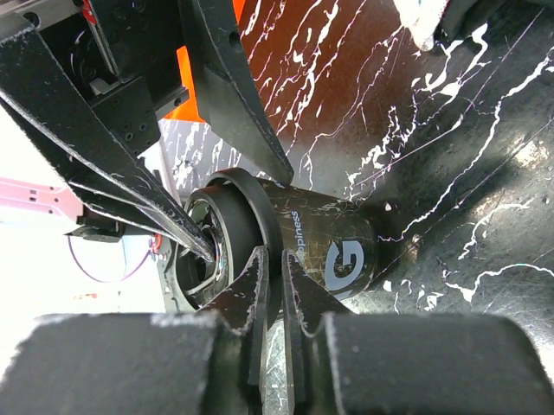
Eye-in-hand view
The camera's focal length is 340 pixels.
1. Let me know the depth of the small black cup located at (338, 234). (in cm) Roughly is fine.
roughly 18 centimeters
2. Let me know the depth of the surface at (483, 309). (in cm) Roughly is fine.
roughly 16 centimeters
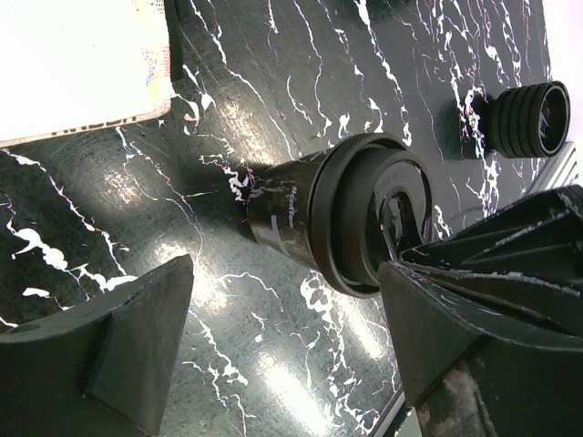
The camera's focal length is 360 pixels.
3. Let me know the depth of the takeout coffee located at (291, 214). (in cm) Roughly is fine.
roughly 19 centimeters
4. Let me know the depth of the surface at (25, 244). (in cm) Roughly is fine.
roughly 18 centimeters
